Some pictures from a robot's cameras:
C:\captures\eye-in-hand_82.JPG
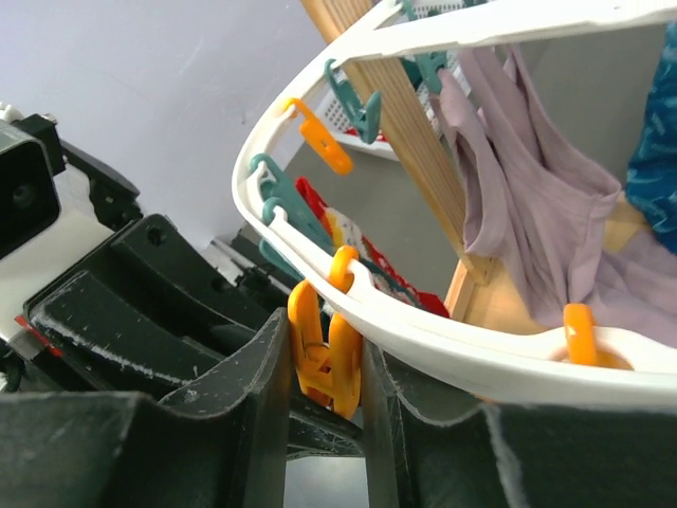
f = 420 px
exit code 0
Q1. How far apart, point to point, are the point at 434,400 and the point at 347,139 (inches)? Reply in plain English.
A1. Around 28.1 inches.

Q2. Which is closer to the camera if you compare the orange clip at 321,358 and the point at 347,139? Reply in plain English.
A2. The closer one is the orange clip at 321,358.

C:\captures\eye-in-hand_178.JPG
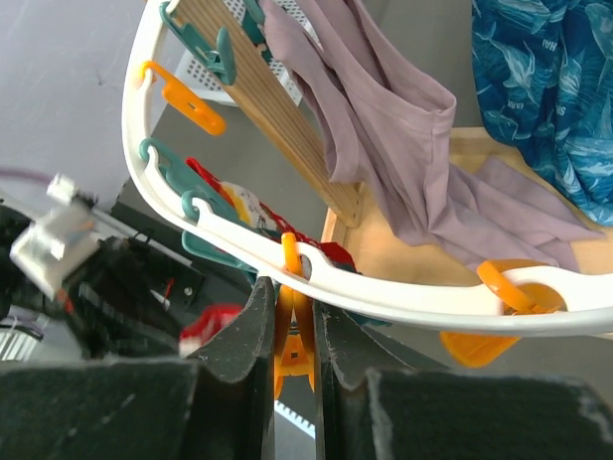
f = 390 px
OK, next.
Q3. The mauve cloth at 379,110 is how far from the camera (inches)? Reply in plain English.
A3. It's 14.2 inches away.

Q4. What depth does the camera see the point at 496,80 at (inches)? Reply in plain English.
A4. Looks like 16.3 inches.

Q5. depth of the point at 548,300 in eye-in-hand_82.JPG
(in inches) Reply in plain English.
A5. About 20.5 inches.

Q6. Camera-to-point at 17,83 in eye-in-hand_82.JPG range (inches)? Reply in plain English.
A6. About 26.4 inches from the camera.

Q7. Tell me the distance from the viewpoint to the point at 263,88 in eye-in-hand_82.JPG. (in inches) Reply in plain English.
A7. About 36.4 inches from the camera.

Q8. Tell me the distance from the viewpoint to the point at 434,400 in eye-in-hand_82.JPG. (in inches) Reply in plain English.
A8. I'd say 3.1 inches.

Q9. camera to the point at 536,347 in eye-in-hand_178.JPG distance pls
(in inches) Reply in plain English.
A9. The camera is 17.6 inches from the point at 536,347 in eye-in-hand_178.JPG.

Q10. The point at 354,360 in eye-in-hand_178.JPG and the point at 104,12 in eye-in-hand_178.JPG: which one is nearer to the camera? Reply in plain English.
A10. The point at 354,360 in eye-in-hand_178.JPG.

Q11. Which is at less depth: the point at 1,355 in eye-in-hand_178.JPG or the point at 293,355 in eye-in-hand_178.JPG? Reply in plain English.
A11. The point at 293,355 in eye-in-hand_178.JPG is the nearer one.

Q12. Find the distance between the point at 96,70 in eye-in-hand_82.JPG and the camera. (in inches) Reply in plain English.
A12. Roughly 28.7 inches from the viewpoint.

